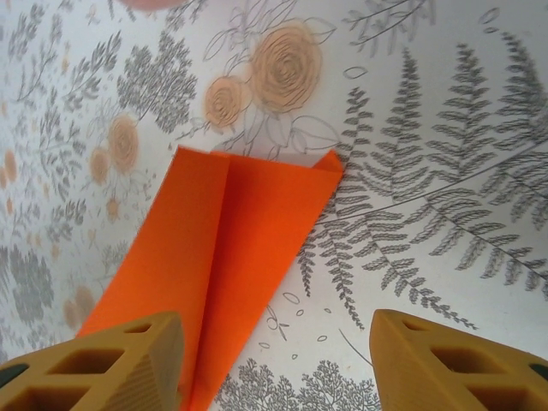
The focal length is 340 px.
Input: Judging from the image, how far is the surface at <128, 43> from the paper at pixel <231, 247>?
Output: approximately 162 millimetres
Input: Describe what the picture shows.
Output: A folded orange piece lies on a pale surface printed with grey ferns, leaves and peach-coloured flowers, with two yellowish-brown gripper fingers at the bottom edge.
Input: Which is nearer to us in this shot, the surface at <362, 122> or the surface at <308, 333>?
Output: the surface at <362, 122>
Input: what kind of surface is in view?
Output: a pale surface with a botanical print
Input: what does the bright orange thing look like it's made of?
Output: It looks like thin, folded paper or something similar.
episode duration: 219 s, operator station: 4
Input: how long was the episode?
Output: 219 s
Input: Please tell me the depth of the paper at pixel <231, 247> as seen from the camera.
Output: approximately 176 millimetres
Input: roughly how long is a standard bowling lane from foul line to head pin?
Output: It's 60 feet, or about 18.3 metres.
